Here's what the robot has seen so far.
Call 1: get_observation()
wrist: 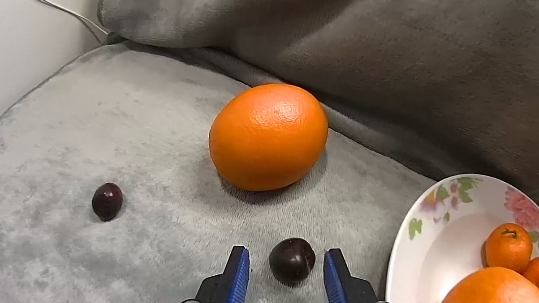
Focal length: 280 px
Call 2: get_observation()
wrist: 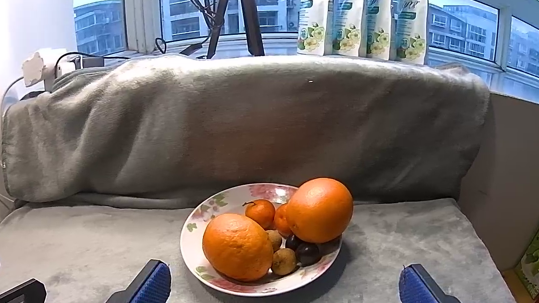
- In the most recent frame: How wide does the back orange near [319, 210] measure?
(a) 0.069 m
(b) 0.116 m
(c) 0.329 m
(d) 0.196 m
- a
